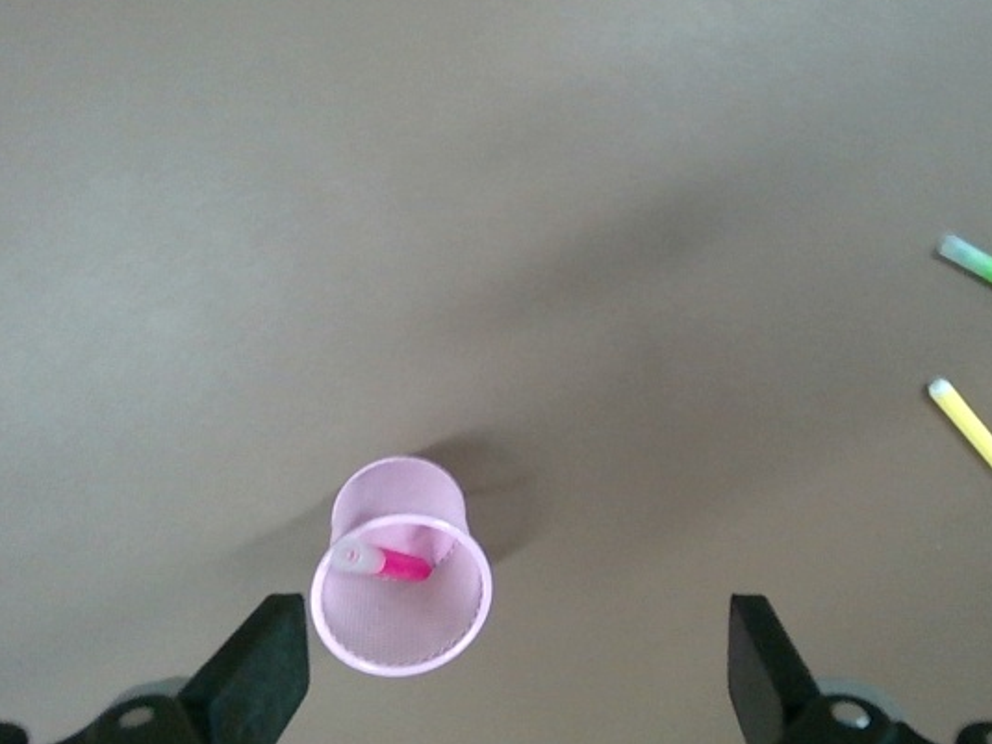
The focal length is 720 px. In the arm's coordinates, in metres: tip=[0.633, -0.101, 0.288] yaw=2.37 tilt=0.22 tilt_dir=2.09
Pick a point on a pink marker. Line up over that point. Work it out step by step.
Pink marker: at (356, 557)
Going straight down, the gripper lands at: (450, 399)
Offset right in the picture ≈ -0.053 m
Offset up in the picture ≈ -0.056 m
Picture right, in the arm's axes = (cos(yaw), sin(yaw)) = (cos(2.37), sin(2.37)) = (-0.717, 0.697)
Picture up, in the arm's axes = (-sin(yaw), cos(yaw)) = (-0.697, -0.717)
Move = offset right × picture right + offset up × picture up = -0.053 × (-0.717, 0.697) + (-0.056) × (-0.697, -0.717) = (0.077, 0.003) m
Goal = tip + move = (0.633, -0.101) + (0.077, 0.003) = (0.710, -0.098) m
Distance to move = √(0.077² + 0.003²) = 0.077 m
Lined up before the move (within 0.02 m)? 0.077 ≥ 0.02, so no
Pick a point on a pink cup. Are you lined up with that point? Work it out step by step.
Pink cup: at (394, 628)
Going straight down, the gripper lands at: (450, 399)
Offset right in the picture ≈ -0.039 m
Offset up in the picture ≈ -0.119 m
Picture right, in the arm's axes = (cos(yaw), sin(yaw)) = (cos(2.37), sin(2.37)) = (-0.717, 0.697)
Picture up, in the arm's axes = (-sin(yaw), cos(yaw)) = (-0.697, -0.717)
Move = offset right × picture right + offset up × picture up = -0.039 × (-0.717, 0.697) + (-0.119) × (-0.697, -0.717) = (0.111, 0.058) m
Goal = tip + move = (0.633, -0.101) + (0.111, 0.058) = (0.744, -0.043) m
Distance to move = √(0.111² + 0.058²) = 0.125 m
Lined up (within 0.02 m)? 0.125 ≥ 0.02, so no
